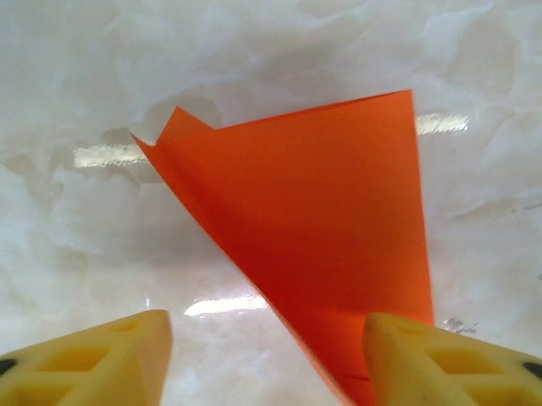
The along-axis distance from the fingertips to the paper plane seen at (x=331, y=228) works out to 3 centimeters.
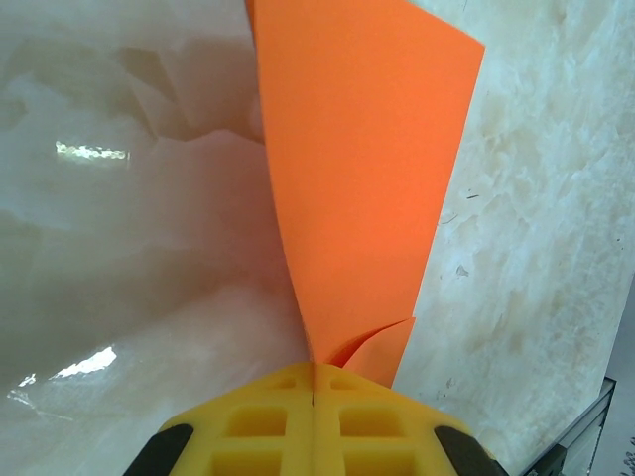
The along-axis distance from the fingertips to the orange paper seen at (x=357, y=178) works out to 7 centimeters.
